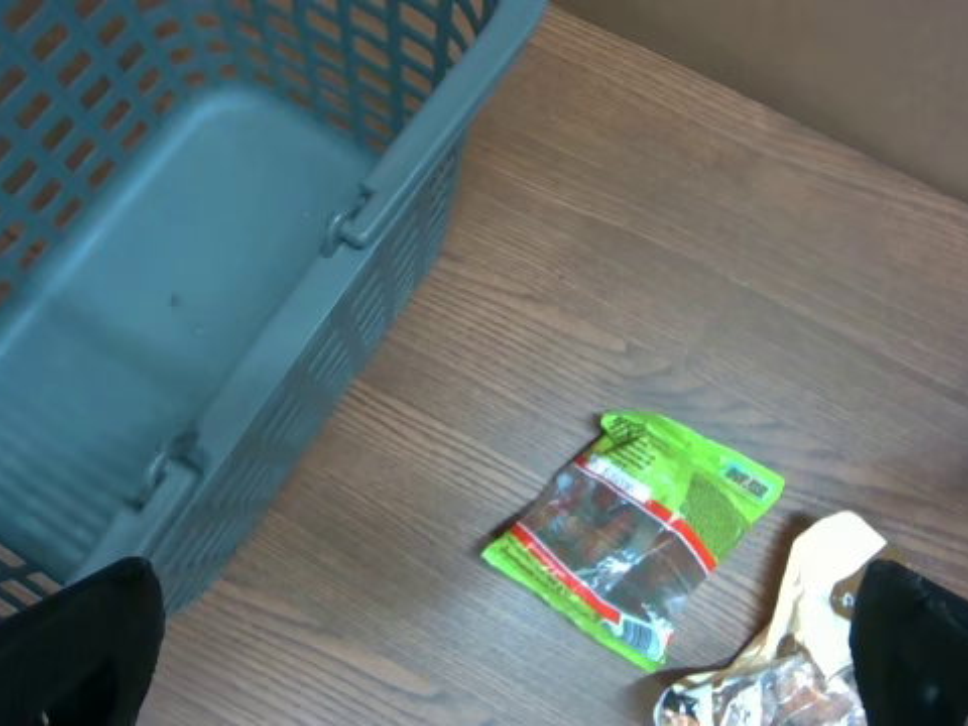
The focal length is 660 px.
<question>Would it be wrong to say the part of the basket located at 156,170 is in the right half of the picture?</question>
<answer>Yes.</answer>
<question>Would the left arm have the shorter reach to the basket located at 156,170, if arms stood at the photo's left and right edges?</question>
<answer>Yes.</answer>
